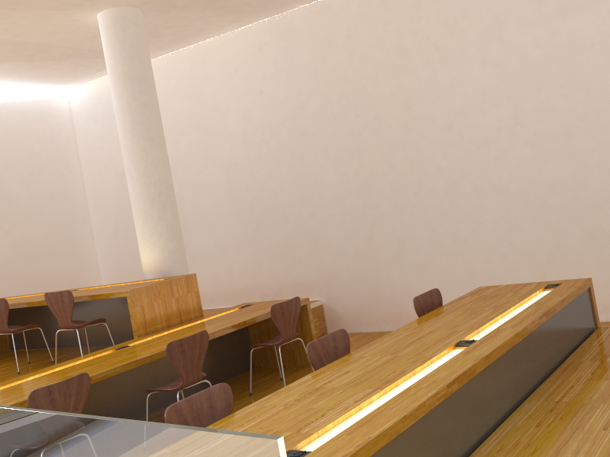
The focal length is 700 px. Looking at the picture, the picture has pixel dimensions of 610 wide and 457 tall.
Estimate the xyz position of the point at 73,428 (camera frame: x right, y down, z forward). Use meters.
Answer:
(-0.86, 0.74, 2.59)

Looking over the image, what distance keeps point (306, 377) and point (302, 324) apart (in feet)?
9.46

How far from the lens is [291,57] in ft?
24.3

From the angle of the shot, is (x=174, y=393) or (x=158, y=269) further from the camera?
(x=158, y=269)

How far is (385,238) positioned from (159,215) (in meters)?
2.24

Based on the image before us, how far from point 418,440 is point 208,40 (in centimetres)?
642

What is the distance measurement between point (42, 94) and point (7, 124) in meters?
0.81

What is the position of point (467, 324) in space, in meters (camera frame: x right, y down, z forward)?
(0.87, 0.51, 3.81)

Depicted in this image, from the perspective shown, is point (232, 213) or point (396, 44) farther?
point (232, 213)

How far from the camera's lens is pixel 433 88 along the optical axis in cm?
653

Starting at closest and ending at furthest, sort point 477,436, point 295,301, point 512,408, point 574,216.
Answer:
1. point 477,436
2. point 512,408
3. point 295,301
4. point 574,216

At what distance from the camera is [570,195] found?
5.96 meters

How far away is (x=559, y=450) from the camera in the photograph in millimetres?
2724

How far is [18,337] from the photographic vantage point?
784cm

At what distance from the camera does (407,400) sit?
8.60 ft

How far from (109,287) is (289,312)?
1.91 m

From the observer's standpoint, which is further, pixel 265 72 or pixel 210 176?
pixel 210 176

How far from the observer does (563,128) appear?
592cm

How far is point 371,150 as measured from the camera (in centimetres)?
700

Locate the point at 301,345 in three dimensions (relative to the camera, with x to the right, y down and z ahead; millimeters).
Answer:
(-33, 1026, 6173)

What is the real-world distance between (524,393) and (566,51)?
3.48 m

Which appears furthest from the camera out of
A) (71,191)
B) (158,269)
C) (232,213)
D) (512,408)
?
(71,191)

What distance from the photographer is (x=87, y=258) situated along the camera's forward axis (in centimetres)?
957
